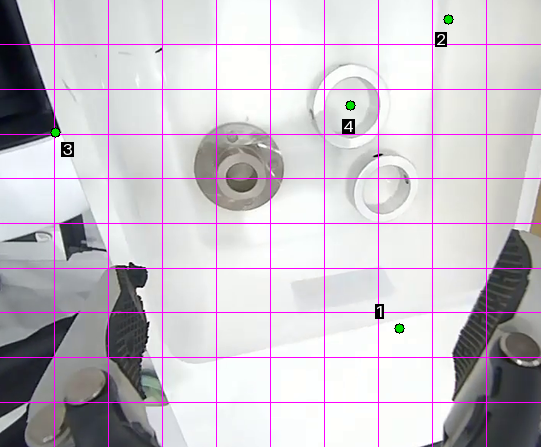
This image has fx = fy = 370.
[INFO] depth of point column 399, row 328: 33.0 cm
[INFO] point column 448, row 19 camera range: 22.4 cm
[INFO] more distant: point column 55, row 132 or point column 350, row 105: point column 55, row 132
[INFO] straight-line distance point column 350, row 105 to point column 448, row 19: 8.2 cm
